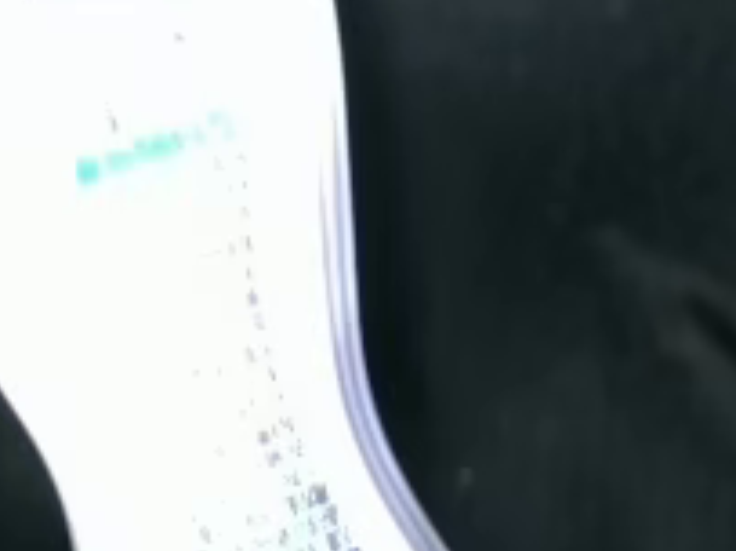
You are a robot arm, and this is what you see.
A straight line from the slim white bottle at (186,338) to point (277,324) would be 9 mm long.
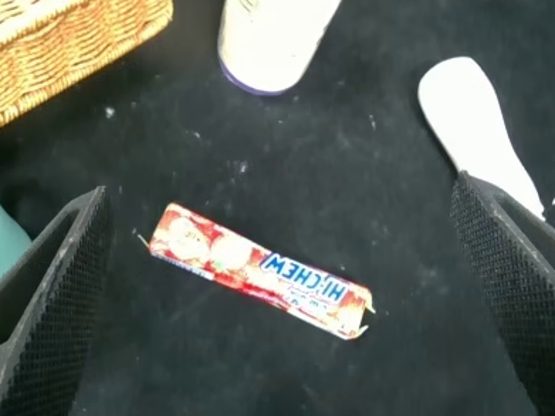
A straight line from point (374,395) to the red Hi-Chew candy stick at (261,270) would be 96 mm long.
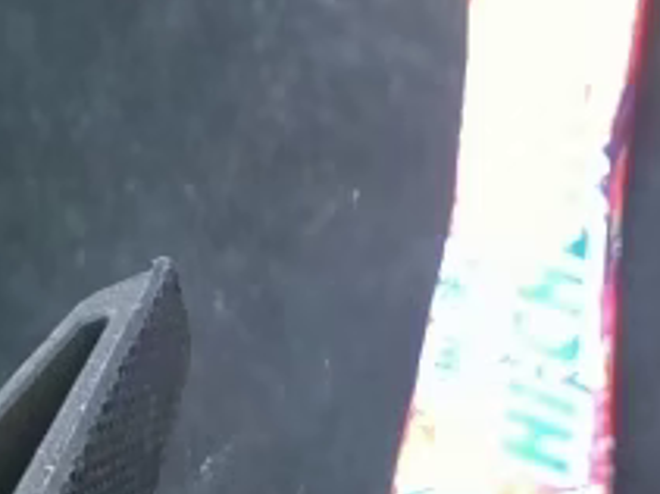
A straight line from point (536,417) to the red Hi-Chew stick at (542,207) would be 29 mm long.
